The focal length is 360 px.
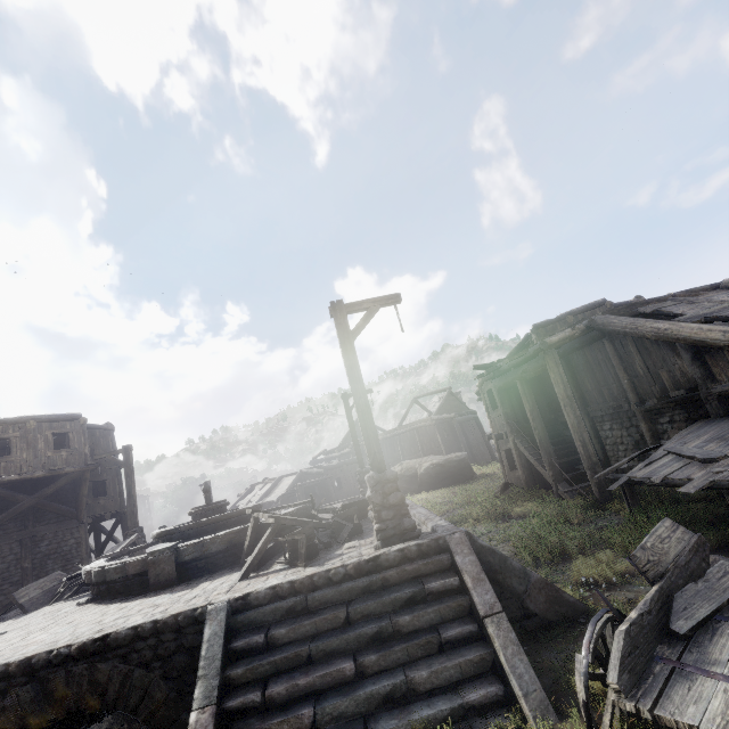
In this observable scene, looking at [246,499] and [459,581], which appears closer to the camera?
[459,581]

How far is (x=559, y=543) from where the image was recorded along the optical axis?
8.81m

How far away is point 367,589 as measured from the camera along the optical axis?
5.33 m

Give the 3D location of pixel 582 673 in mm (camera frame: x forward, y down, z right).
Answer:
(3410, 2893, 2041)

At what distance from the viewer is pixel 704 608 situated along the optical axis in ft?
12.2

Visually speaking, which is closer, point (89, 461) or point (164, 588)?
point (164, 588)

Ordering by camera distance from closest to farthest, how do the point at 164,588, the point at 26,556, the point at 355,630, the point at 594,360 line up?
the point at 355,630 < the point at 164,588 < the point at 594,360 < the point at 26,556

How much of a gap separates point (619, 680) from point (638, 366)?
34.8ft

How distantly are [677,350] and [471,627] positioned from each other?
9.59m

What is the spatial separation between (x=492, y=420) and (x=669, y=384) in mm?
8261

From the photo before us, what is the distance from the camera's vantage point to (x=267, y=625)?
206 inches

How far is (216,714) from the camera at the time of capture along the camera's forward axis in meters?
4.28

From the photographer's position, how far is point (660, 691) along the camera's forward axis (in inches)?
120

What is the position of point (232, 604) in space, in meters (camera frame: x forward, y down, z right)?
(5.36, 3.53, -1.93)

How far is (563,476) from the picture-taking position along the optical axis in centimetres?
1310

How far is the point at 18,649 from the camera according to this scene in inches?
236

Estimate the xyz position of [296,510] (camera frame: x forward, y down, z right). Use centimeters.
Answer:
(1000, 402, -186)

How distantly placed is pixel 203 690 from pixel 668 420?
41.5ft

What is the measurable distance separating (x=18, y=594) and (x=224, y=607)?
8.56 m

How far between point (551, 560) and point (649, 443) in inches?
243

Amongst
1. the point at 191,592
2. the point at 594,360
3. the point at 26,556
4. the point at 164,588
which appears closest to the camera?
the point at 191,592

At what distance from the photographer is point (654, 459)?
8.30 metres
